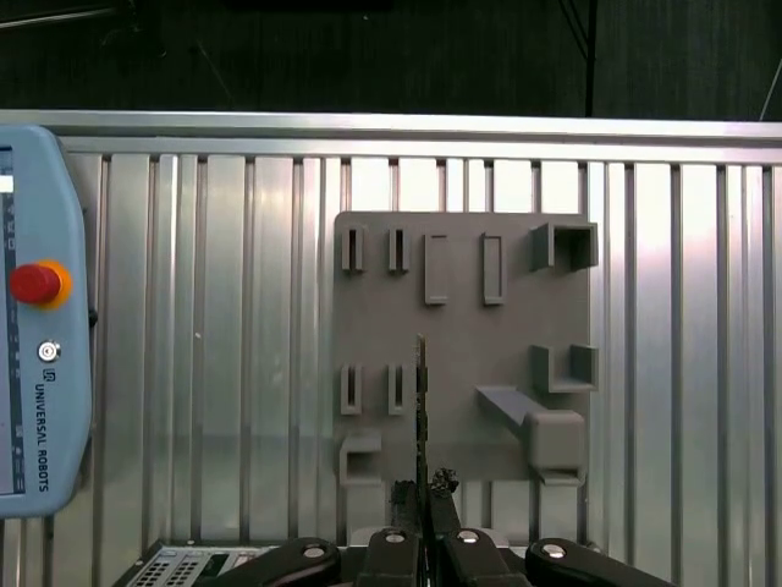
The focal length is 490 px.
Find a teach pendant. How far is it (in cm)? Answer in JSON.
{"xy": [37, 332], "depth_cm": 35.6}
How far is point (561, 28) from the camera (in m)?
1.229
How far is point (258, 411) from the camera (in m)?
0.393
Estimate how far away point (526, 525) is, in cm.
39.5
